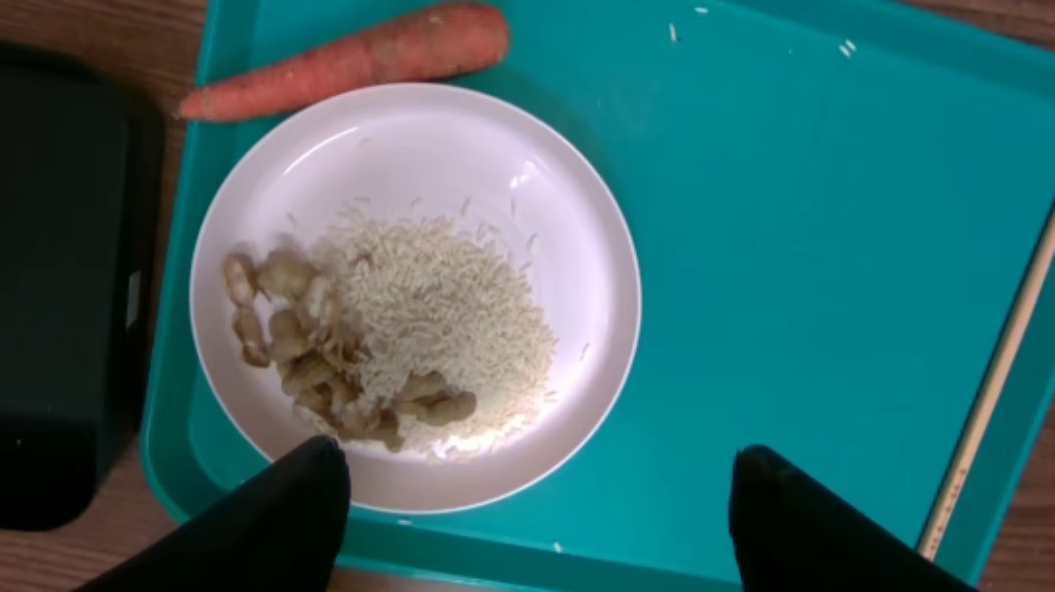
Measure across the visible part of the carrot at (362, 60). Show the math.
Physical span ≈ 12.5 cm
Edges: (180, 106), (505, 25)
Span in the image = √((505 - 180)² + (106 - 25)²) = 335 px
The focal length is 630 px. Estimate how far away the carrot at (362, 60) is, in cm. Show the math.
Depth = focal length · physical span / span in the image = 630 · 12.5 / 335 = 23.5 cm
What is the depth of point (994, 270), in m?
0.305
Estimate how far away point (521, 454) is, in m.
0.285
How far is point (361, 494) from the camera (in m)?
0.278
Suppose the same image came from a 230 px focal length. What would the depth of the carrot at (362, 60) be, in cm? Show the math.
Depth = focal length · physical span / span in the image = 230 · 12.5 / 335 = 8.6 cm
